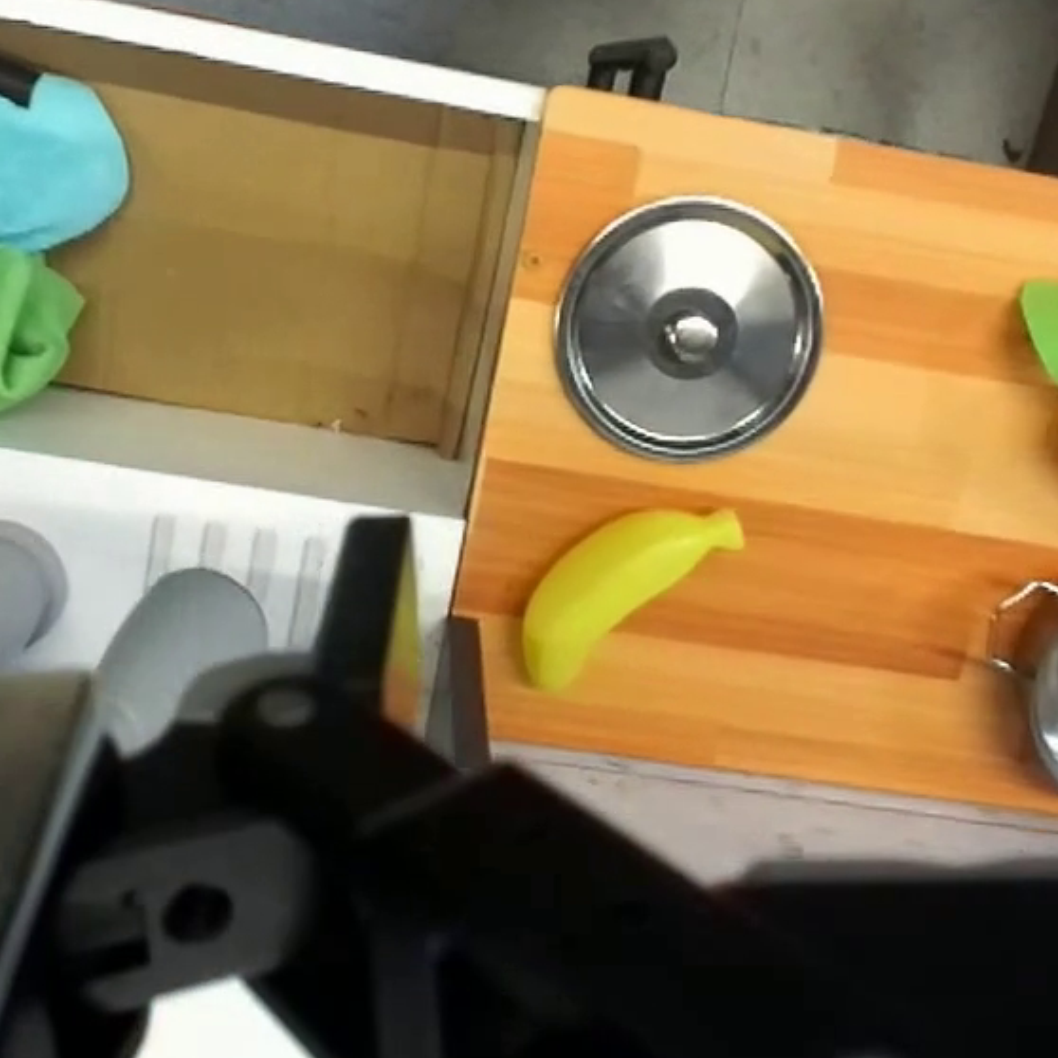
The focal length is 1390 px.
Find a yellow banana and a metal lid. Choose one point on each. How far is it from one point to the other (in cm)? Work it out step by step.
Yellow banana: pixel (632, 558), depth ≈ 50.2 cm
Metal lid: pixel (691, 296), depth ≈ 50.0 cm
Offset across the image ≈ 9.7 cm
Depth offset = 50.2 − 50.0 = 0.2 cm
Straight-line distance = √(offset across the image² + depth offset²) = √(9.7² + 0.2²) = 9.7 cm
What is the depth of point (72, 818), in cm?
9.7
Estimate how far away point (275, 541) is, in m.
0.507
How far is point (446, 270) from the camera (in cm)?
58.2
